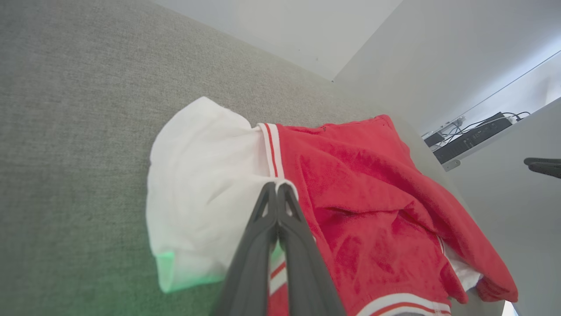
[INFO] dist the spot at pixel [270, 127] to the white sleeve @ [206, 184]: 0.069 metres
[INFO] nearer to lens (the white sleeve @ [206, 184] / the spot at pixel [420, 13]): the white sleeve @ [206, 184]
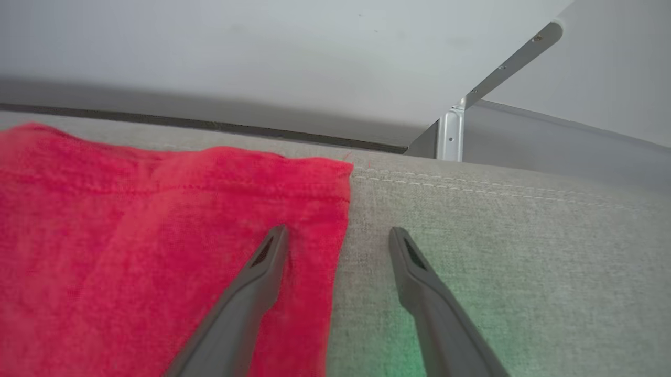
[INFO] dist the spot at pixel [517, 308] to the spot at pixel [507, 318]: 0.009 metres
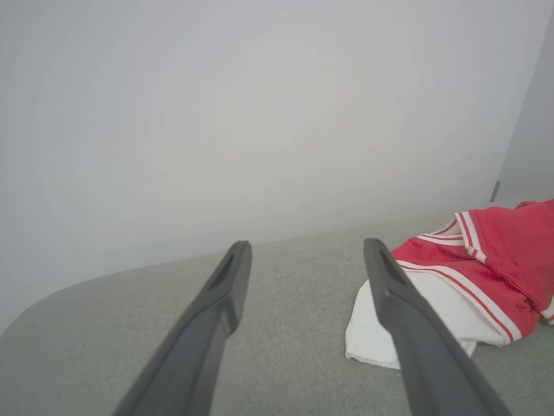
[INFO] dist the spot at pixel [335, 200] to the pale wall @ [231, 115]: 0.267 metres
